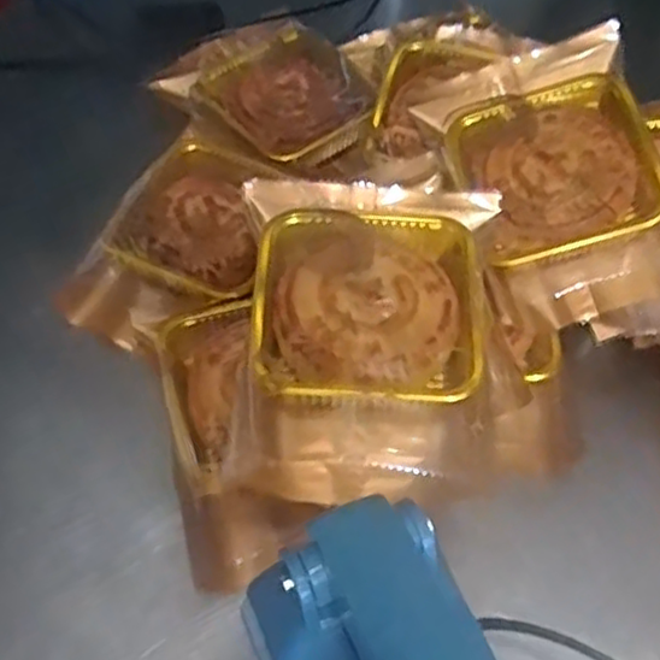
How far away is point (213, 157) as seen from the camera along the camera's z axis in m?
0.45

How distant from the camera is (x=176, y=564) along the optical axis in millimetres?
348

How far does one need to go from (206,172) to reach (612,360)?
238 millimetres

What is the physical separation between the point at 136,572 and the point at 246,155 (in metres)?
0.23

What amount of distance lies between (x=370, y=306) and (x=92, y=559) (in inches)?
6.34

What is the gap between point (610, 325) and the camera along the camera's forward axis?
1.236 ft

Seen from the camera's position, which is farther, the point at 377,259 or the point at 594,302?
the point at 594,302

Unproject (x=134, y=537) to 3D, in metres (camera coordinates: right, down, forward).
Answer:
(-0.084, 0.089, 0.354)

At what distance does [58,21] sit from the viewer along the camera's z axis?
521 mm

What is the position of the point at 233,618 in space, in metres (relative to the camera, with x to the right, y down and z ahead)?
(-0.039, 0.116, 0.330)

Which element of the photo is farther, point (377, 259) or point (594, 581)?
point (594, 581)

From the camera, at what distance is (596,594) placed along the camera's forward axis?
369 mm

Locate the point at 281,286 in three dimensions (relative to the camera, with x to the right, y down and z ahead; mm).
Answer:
(-19, -17, 324)

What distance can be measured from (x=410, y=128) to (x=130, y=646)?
0.28m

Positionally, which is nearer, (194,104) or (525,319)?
(525,319)

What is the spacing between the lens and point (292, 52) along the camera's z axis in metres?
0.50

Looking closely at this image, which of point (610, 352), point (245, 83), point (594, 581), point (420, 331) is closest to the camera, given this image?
point (420, 331)

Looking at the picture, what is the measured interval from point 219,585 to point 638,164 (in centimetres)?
25.8

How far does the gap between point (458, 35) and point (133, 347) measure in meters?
0.25

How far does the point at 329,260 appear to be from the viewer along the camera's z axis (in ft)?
1.08

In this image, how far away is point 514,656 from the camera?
333mm

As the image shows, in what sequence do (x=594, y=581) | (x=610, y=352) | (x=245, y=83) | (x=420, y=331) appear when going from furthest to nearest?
(x=245, y=83) → (x=610, y=352) → (x=594, y=581) → (x=420, y=331)

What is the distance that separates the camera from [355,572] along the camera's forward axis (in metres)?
0.24
